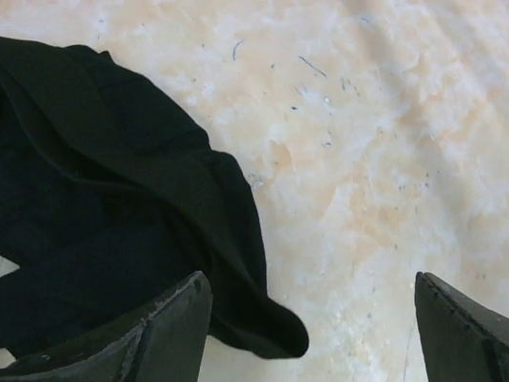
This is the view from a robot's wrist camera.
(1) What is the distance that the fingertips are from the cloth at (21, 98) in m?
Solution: 0.165 m
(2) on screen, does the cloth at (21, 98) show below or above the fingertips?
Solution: above
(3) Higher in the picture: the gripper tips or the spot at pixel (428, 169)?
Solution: the spot at pixel (428, 169)
